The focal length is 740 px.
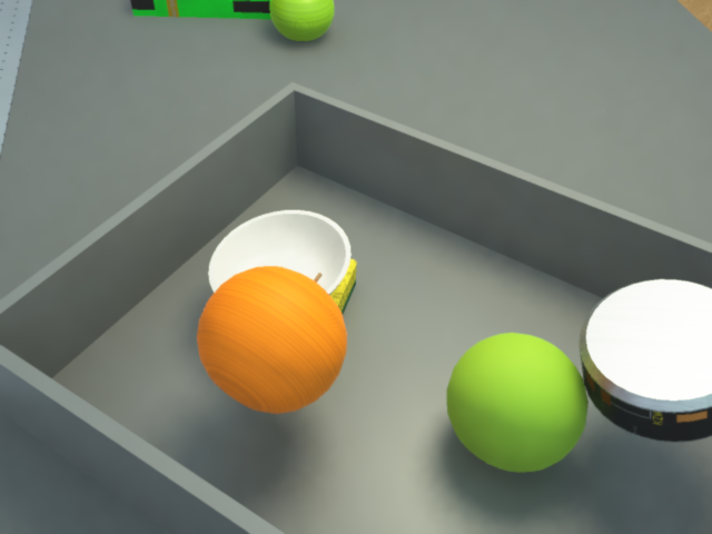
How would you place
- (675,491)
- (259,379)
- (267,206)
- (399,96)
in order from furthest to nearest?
(399,96) > (267,206) > (675,491) > (259,379)

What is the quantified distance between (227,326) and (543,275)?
26.2 cm

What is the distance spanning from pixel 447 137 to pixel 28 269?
358 mm

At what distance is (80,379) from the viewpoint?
45.8 cm

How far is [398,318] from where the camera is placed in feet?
1.637

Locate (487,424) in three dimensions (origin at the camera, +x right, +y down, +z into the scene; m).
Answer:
(0.068, 0.081, 0.379)

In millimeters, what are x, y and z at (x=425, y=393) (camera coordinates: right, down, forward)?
(43, 78, 457)

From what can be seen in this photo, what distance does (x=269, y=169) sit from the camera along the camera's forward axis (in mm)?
578

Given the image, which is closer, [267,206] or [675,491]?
[675,491]

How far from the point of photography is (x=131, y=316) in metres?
0.495

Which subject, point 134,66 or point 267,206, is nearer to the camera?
point 267,206

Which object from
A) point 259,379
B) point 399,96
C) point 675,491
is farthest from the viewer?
point 399,96

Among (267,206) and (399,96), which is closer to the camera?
(267,206)

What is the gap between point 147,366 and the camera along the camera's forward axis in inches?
18.37

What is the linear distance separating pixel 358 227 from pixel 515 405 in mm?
228

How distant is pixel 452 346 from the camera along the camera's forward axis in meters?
0.483

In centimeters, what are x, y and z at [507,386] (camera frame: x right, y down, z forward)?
(7.7, 6.1, 37.5)

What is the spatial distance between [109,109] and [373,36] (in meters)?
0.281

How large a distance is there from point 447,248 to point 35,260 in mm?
301

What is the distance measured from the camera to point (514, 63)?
0.740 metres

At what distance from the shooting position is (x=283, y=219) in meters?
0.494

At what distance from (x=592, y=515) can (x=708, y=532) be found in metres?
0.062

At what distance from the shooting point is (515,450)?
378 mm
